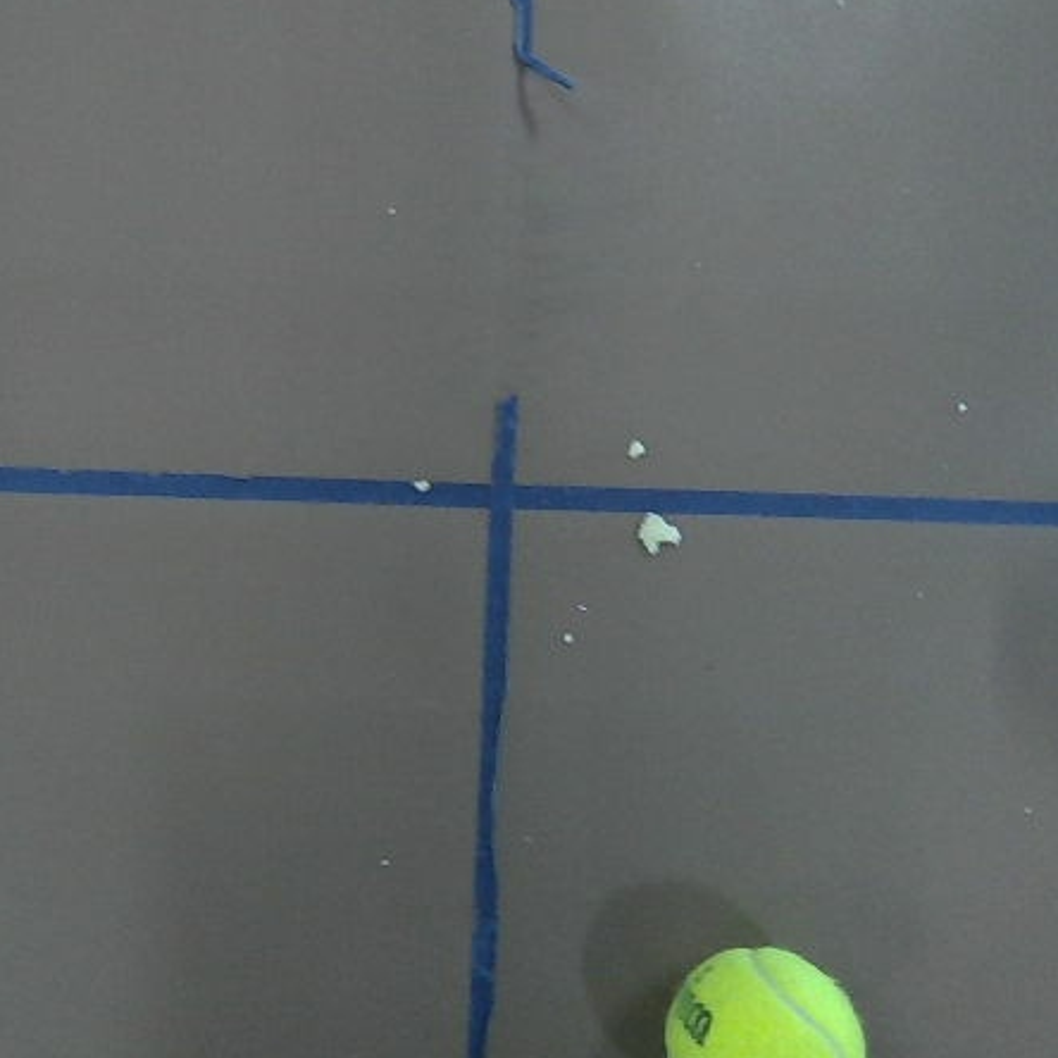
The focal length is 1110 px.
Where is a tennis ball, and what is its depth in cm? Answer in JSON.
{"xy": [754, 1016], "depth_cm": 37.4}
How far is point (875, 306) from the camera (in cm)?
44.9
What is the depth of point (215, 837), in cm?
41.7
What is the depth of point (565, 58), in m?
0.45
